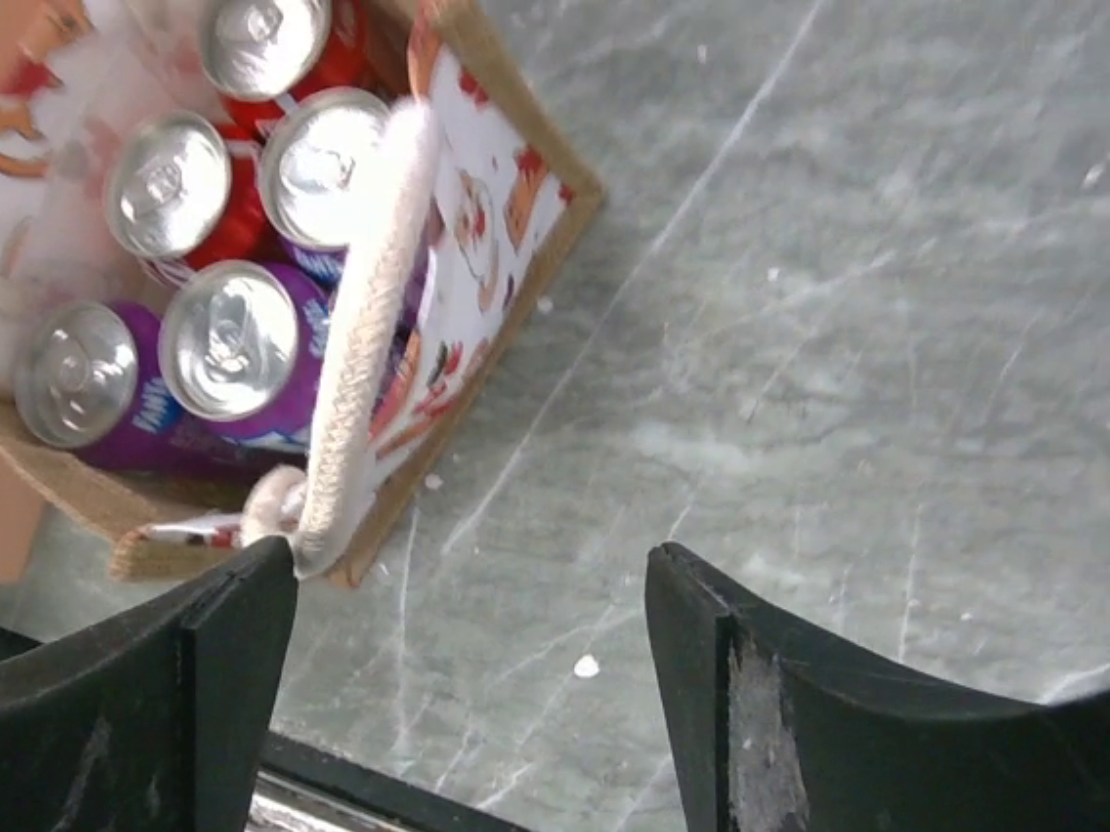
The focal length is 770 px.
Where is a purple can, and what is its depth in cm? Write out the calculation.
Location: (243, 336)
Opposite edges: (225, 438), (256, 265)
Size in pixels = √((256 - 225)² + (438 - 265)²) = 176 px
True size ≈ 6.0 cm
Distance = focal length × true size / size in pixels = 770 × 6.0 / 176 = 26.2 cm
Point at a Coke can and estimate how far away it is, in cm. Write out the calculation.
Location: (182, 209)
Opposite edges: (108, 225), (257, 167)
Size in pixels = √((257 - 108)² + (225 - 167)²) = 160 px
True size ≈ 6.0 cm
Distance = focal length × true size / size in pixels = 770 × 6.0 / 160 = 28.9 cm
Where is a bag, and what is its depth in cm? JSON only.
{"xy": [516, 196], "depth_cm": 28.7}
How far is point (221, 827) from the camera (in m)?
0.113
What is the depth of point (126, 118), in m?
0.285
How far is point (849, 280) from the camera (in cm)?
30.8
